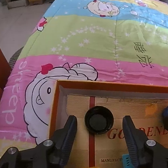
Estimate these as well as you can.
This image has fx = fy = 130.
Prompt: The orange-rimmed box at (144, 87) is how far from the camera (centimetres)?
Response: About 13.4 centimetres.

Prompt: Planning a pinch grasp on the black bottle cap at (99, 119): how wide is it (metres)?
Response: About 0.031 metres.

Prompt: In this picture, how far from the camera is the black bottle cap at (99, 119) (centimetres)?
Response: About 13.3 centimetres.

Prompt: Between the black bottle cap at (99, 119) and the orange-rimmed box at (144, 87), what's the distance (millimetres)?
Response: About 60 millimetres.

